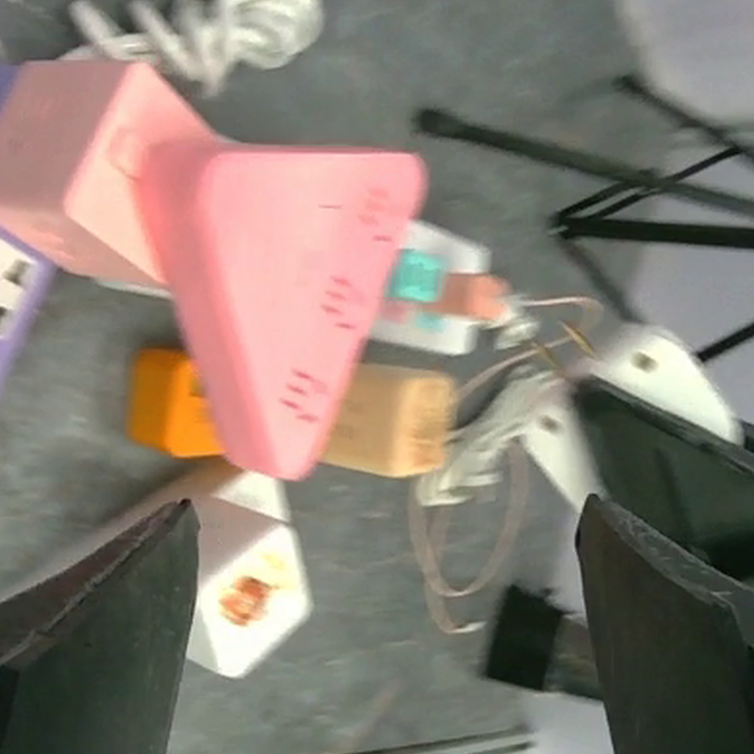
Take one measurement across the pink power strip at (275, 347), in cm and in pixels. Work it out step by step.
Real size ≈ 12.3 cm
Endpoints: (270, 474), (285, 149)
Size in the image = √((285 - 270)² + (474 - 149)²) = 325 px
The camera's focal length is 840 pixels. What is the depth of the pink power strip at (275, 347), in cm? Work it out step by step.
Distance = focal length · real size / size in the image = 840 · 12.3 / 325 = 31.8 cm
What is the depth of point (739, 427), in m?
0.301
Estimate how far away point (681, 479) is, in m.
0.284
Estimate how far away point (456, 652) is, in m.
0.752
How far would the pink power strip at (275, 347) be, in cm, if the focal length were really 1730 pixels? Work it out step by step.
Distance = focal length · real size / size in the image = 1730 · 12.3 / 325 = 65.5 cm
